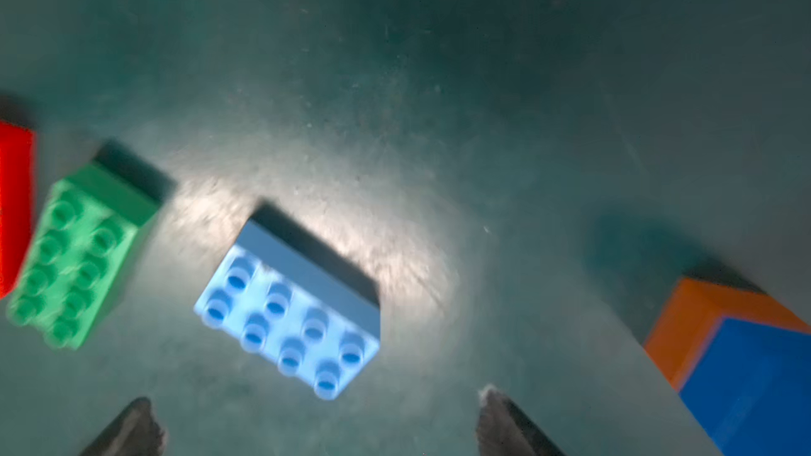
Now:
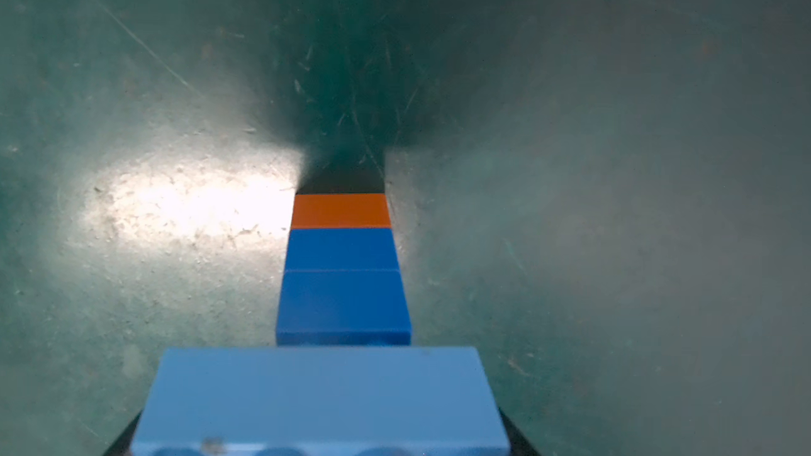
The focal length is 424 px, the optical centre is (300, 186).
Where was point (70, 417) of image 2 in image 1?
[310, 446]
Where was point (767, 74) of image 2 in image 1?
out of view
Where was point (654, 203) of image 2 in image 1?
out of view
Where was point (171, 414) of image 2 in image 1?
moved
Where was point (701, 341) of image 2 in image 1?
out of view
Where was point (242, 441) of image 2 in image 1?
moved
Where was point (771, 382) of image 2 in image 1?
out of view
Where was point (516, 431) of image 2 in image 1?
on the gripper
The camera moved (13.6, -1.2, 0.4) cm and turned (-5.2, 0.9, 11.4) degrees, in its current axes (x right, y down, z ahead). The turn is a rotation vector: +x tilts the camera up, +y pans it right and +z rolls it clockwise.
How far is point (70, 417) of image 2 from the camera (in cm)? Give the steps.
Match in image 1: (310, 446)
Lens distortion: small, but non-square pixels can throw off triangulation
Estimated depth ≈ 20.9 cm
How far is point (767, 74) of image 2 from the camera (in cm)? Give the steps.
Match in image 1: out of view, so can't triangulate
Estimated depth ≈ 12.8 cm
